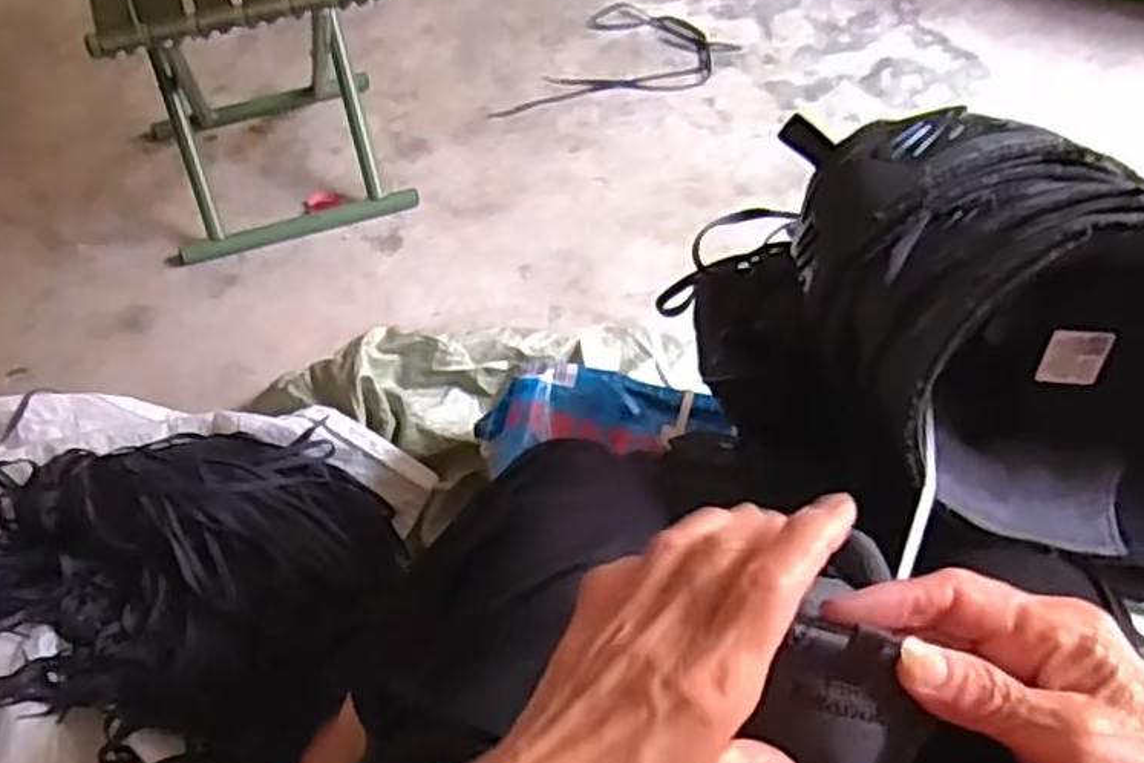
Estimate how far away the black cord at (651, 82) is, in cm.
128.5
